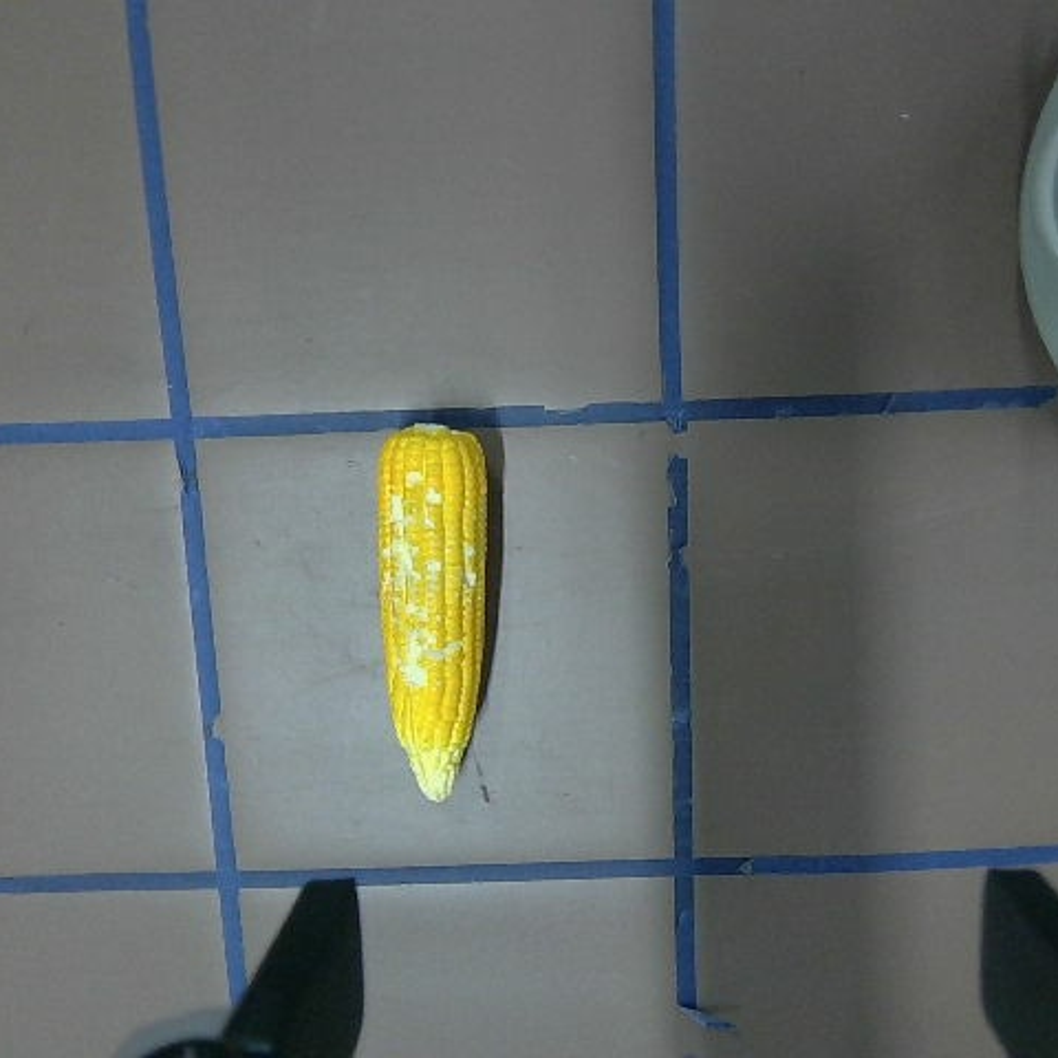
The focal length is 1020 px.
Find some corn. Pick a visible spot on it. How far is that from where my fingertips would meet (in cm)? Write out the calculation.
Where the fingertips would meet: at (662, 899), depth ≈ 16.0 cm
Corn: at (433, 463), depth ≈ 45.1 cm
Forward = object depth - fingertip depth = 45.1 - 16.0 = 29.1 cm
Right of the fingertips ≈ -7.9 cm
Down from the fingertips ≈ -8.8 cm
Total distance = √(forward² + right² + down²) = √(29.1² + (-7.9)² + (-8.8)²) = 31.4 cm
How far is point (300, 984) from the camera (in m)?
0.118
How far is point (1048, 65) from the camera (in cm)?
46.2
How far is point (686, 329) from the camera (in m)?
0.484
